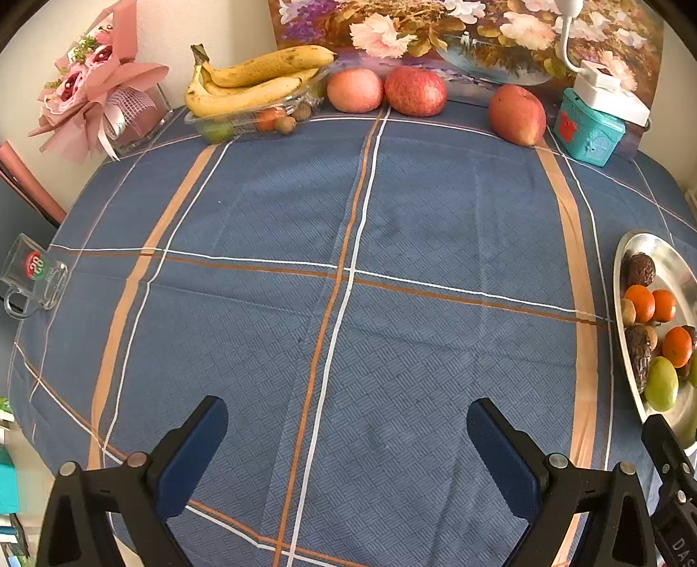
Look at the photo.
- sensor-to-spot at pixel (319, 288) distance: 22cm
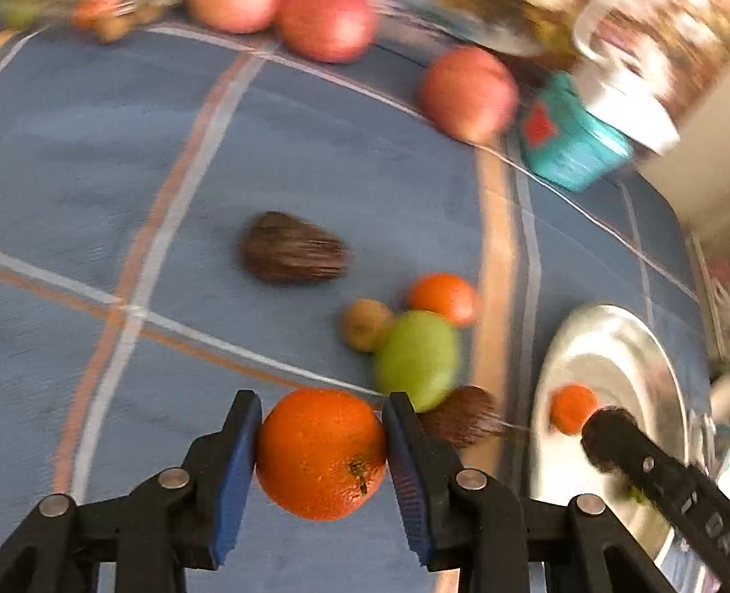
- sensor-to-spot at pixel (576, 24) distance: 22cm
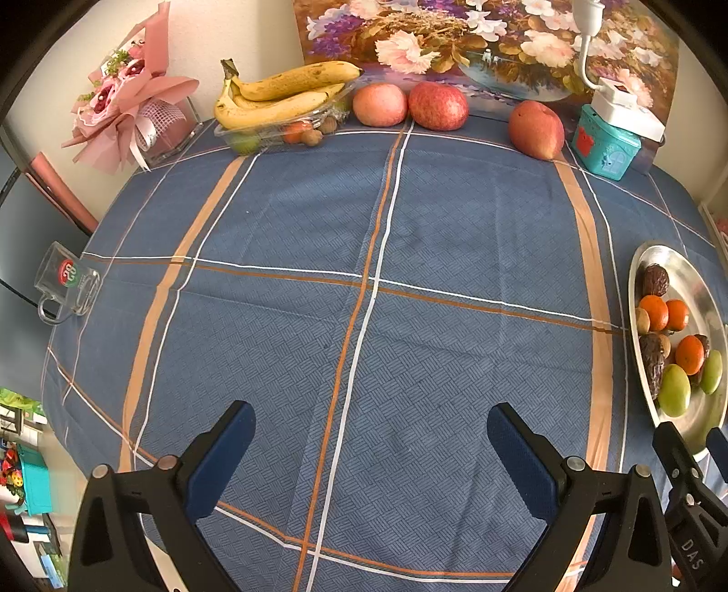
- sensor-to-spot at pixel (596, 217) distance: 21cm
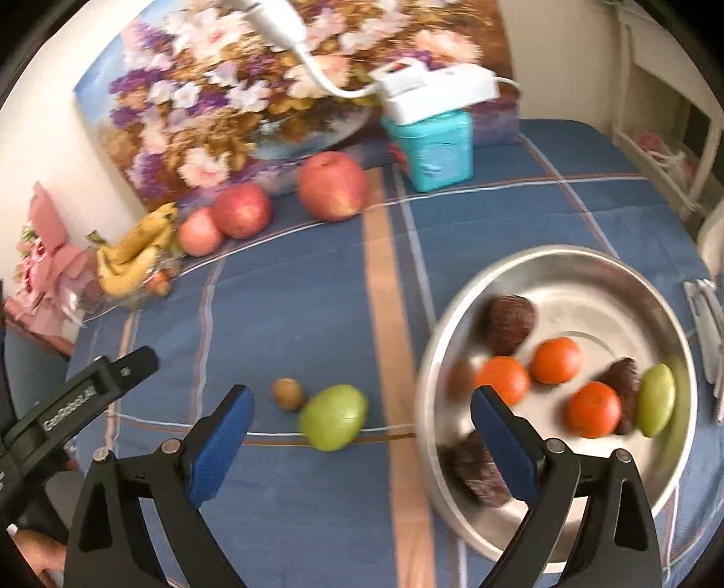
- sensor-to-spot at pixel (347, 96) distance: 19cm
